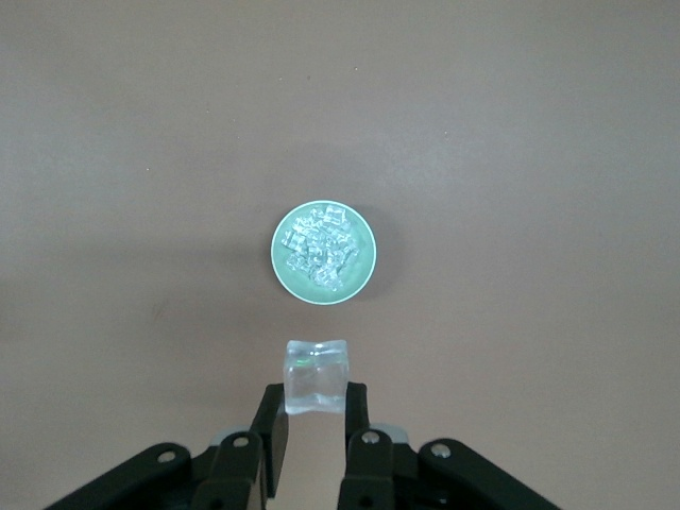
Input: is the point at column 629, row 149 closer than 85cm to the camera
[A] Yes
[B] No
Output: A
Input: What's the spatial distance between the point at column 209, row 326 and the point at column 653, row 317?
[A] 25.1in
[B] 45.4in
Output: A
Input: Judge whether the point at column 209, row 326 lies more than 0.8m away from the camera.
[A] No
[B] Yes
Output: A
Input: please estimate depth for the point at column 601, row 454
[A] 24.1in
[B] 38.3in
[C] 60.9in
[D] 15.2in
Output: A
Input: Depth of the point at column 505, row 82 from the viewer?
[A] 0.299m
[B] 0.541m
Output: B
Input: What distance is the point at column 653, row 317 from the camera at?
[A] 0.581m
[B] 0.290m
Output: A
